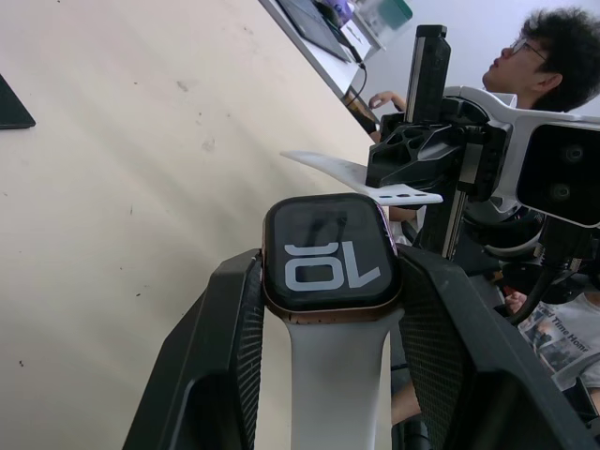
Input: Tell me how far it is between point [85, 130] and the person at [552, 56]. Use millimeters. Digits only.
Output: 1064
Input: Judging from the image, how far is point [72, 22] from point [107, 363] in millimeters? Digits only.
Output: 202
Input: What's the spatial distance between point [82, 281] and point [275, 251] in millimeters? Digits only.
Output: 90
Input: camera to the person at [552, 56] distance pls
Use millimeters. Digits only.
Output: 877
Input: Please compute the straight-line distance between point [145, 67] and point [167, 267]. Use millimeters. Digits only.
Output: 153
